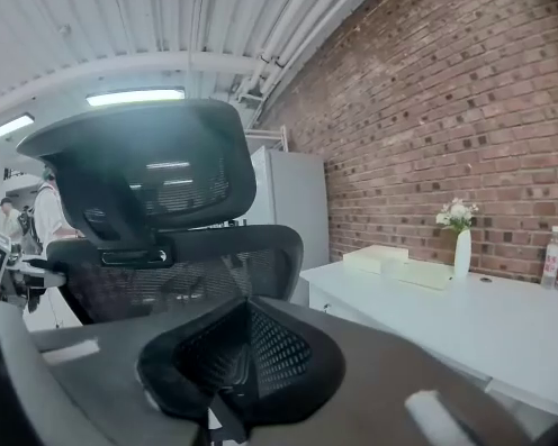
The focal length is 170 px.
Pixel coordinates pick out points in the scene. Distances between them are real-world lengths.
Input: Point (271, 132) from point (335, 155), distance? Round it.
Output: approximately 3 ft
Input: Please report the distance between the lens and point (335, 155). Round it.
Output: approximately 4 ft
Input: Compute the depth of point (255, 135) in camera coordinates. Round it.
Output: approximately 6 ft
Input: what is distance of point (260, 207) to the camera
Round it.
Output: approximately 4 ft
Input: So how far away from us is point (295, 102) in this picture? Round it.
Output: approximately 5 ft
